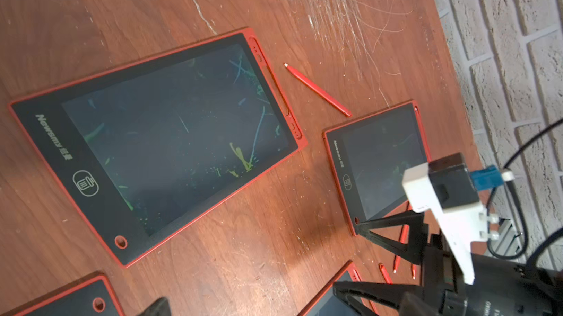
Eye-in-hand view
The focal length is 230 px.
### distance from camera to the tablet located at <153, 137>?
0.212 m

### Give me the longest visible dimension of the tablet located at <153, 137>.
0.221 m

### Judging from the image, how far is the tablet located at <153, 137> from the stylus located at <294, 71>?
0.175 m

